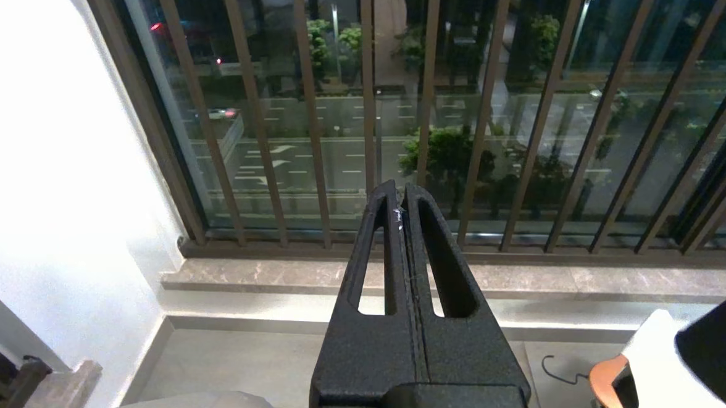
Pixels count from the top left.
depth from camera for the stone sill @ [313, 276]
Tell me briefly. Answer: Looks like 45.2 inches.
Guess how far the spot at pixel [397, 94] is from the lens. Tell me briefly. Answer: 34.5 inches from the camera.
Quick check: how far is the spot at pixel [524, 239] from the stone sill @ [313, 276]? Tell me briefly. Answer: roughly 24.0 inches
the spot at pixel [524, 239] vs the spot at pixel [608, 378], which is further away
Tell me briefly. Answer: The spot at pixel [524, 239] is more distant.
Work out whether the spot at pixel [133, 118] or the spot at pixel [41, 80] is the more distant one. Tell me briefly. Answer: I'd go with the spot at pixel [133, 118].
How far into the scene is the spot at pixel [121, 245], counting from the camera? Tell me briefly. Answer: Maybe 42.8 inches.
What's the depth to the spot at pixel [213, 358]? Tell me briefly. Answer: It's 49.0 inches away.
